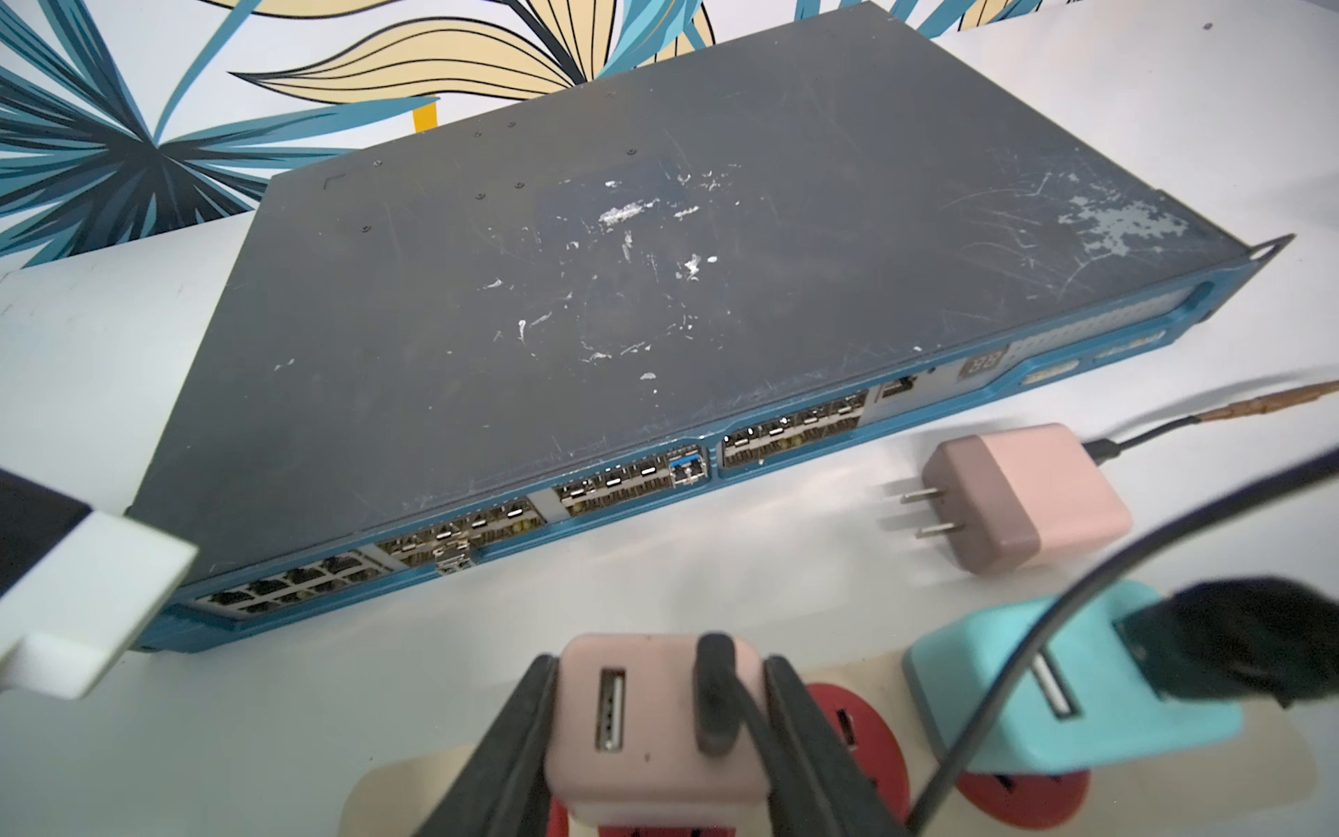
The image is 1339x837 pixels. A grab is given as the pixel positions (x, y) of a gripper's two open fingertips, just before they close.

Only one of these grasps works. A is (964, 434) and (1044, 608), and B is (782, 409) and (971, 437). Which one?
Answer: A

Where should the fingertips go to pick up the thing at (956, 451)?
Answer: [[955, 434], [1043, 606]]

